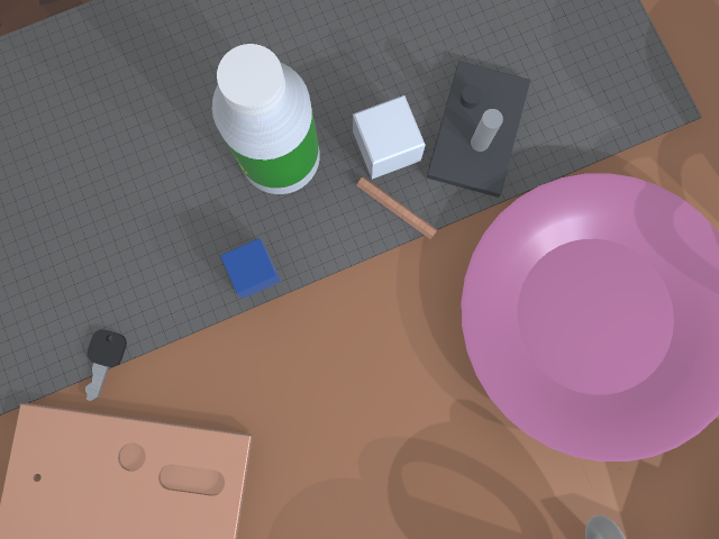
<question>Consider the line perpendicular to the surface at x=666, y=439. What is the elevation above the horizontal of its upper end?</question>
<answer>63 deg.</answer>
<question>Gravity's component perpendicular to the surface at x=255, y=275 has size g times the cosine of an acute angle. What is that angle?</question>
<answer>0 deg.</answer>
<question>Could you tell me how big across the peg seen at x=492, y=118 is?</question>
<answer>1.2 cm.</answer>
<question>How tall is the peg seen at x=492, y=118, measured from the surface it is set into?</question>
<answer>4.1 cm.</answer>
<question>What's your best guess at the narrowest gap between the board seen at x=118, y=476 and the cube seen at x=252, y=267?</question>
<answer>7.9 cm.</answer>
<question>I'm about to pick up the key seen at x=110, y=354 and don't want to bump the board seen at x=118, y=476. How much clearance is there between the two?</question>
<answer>0.7 cm.</answer>
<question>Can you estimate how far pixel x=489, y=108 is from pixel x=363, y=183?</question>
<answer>9.2 cm.</answer>
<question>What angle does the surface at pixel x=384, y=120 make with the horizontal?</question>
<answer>0 deg.</answer>
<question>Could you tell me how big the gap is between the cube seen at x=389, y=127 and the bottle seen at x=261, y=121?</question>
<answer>2.3 cm.</answer>
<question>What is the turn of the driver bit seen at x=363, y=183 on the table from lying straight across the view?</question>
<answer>37 deg.</answer>
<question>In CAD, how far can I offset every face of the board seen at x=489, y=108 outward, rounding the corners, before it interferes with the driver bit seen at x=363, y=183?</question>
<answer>2.3 cm.</answer>
